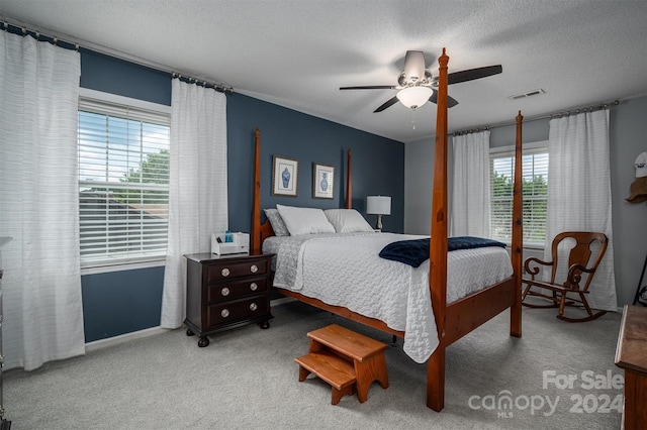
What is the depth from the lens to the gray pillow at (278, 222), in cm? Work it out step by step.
Opposite edges: (269, 208), (283, 236)
Physical size parallel to the image plane ≈ 37.1 cm
Apparent size = √((283 − 269)² + (236 − 208)²) = 31 px
Focal length ≈ 300 px
Distance from the camera = focal length × physical size / apparent size = 300 × 37.1 / 31 = 359.0 cm
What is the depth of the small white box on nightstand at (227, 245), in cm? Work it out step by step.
Opposite edges: (210, 244), (249, 243)
Physical size parallel to the image plane ≈ 37.9 cm
Apparent size = √((249 − 210)² + (244 − 243)²) = 39 px
Distance from the camera = focal length × physical size / apparent size = 300 × 37.9 / 39 = 291.5 cm
